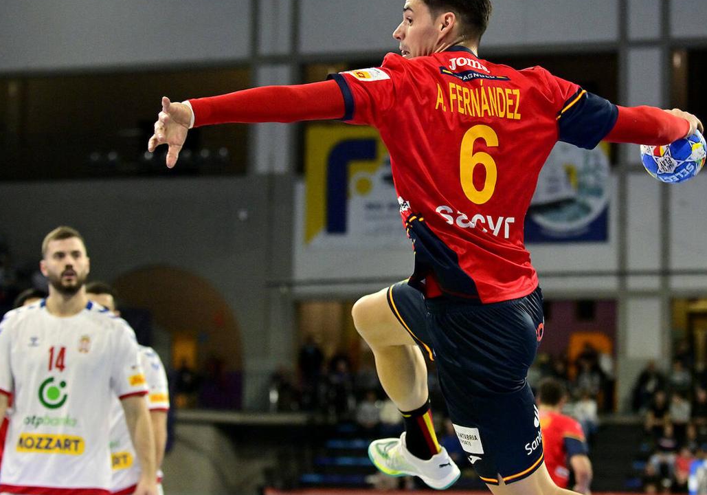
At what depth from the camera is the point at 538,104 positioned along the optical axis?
3642 mm

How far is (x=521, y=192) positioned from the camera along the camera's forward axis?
362 centimetres

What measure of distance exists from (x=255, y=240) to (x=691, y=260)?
8.82 m

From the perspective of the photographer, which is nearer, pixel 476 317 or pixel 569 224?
pixel 476 317

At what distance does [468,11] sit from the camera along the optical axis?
3664 mm

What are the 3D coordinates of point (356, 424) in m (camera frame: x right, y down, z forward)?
(0.06, 3.23, 19.69)

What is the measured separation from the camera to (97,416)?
6224mm

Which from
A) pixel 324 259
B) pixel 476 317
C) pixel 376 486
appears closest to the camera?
pixel 476 317

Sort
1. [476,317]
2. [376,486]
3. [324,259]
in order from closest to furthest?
[476,317] < [376,486] < [324,259]

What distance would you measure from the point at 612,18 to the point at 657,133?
60.0ft

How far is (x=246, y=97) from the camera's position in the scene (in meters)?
3.16

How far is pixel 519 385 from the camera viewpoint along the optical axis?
350cm

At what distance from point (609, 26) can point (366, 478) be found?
32.7 ft

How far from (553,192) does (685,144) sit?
56.5 ft

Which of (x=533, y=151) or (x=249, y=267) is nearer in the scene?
(x=533, y=151)

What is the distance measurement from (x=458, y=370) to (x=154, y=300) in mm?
24489

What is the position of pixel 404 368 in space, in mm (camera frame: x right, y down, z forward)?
(201, 477, 4270)

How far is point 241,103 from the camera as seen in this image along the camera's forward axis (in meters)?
3.15

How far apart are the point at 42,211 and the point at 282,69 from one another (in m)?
6.20

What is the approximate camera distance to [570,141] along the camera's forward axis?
384 centimetres

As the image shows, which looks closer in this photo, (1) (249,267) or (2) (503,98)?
(2) (503,98)

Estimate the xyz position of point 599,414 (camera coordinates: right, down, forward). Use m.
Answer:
(4.43, 3.01, 19.40)

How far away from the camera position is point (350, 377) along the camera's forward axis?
2066 centimetres
